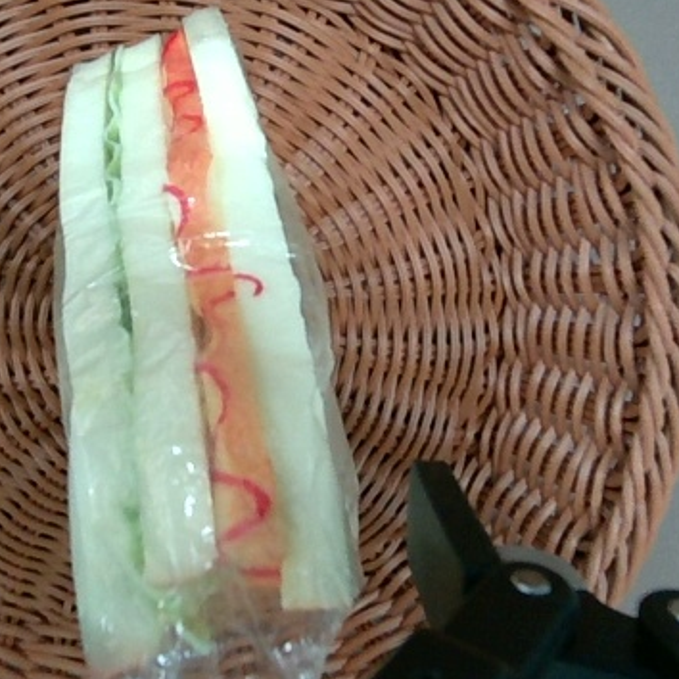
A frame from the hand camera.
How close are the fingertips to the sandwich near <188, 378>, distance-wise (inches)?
1.4 inches.

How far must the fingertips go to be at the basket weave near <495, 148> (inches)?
5.1 inches.

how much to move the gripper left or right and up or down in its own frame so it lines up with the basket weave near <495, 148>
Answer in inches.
3.4 inches to the right, 2.6 inches up.

